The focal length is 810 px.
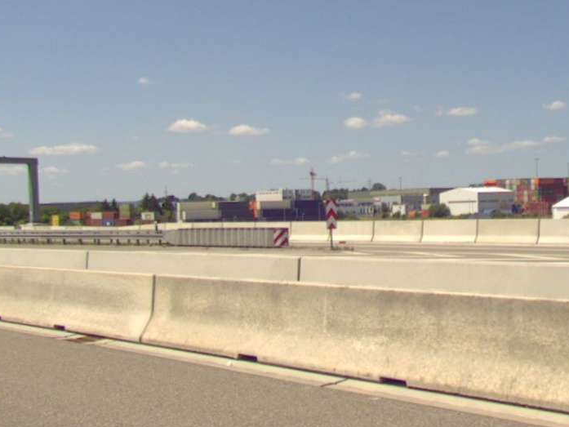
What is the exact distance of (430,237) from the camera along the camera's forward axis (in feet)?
132

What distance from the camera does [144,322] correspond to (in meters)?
10.1

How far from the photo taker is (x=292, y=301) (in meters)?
8.26

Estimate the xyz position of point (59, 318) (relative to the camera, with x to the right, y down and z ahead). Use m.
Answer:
(-3.06, 1.40, 11.61)

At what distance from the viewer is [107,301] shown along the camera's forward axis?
1083 cm

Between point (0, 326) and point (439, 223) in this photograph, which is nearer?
point (0, 326)

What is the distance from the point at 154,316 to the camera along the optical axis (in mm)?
10051

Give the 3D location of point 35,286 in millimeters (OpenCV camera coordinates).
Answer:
(-3627, 1038, 12482)

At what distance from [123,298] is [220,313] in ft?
6.40

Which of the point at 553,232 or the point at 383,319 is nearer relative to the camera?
the point at 383,319

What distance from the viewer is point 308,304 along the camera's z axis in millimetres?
8092

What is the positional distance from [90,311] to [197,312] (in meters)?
2.31

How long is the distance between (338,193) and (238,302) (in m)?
25.9

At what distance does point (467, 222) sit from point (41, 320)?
1156 inches

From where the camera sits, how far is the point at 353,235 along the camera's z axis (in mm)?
44686

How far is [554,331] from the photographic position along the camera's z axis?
236 inches

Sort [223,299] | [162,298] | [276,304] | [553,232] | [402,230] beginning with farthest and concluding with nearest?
[402,230]
[553,232]
[162,298]
[223,299]
[276,304]

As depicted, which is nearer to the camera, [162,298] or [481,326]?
[481,326]

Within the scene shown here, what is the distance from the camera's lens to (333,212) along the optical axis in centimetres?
3441

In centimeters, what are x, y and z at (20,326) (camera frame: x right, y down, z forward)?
(-379, 160, 1235)

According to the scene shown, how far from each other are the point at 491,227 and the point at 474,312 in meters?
31.9

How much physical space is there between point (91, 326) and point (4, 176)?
3008 inches

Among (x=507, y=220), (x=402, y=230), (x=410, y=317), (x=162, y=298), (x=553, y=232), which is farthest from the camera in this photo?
(x=402, y=230)
